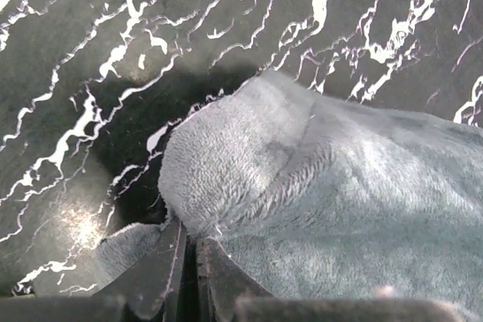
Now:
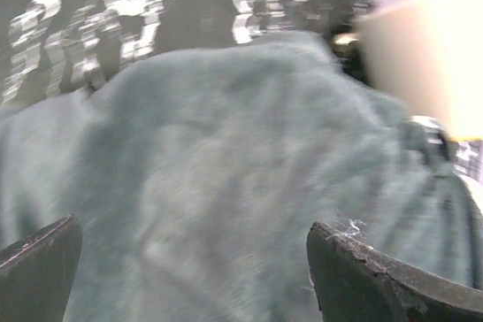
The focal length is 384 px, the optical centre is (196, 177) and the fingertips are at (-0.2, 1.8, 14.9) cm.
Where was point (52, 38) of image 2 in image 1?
[308, 53]
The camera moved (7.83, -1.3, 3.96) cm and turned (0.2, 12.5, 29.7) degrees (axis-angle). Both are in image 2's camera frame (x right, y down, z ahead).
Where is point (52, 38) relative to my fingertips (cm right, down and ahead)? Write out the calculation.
Match in image 1: (308, 53)
Lens distortion: small
With the camera's turn undone = (308, 53) rotated by (-0.2, -12.5, -29.7) degrees = (152, 39)
Shift in x = 152 - 52 = 100 px
Pixels from centre = 152 - 196 = -44 px
Depth = (focal length * move right - pixels from centre * move ahead) / shift = (384 * 7.83 - (-44) * 3.96) / 100 = (3006.72 - (-174.24)) / 100 = 3180.96 / 100 = 31.8 cm
Right of the camera = (x - centre x) * depth / focal length = (52 - 196) * 31.8 / 384 = -11.9 cm
Down from the camera = (y - centre y) * depth / focal length = (38 - 177) * 31.8 / 384 = -11.5 cm
Offset = (right, down, depth) - fingertips = (-11.9, -11.5, 31.8) - (-0.2, 1.8, 14.9) = (-11.7, -13.3, 16.9) cm
Would closing now pinch that exact spot? no
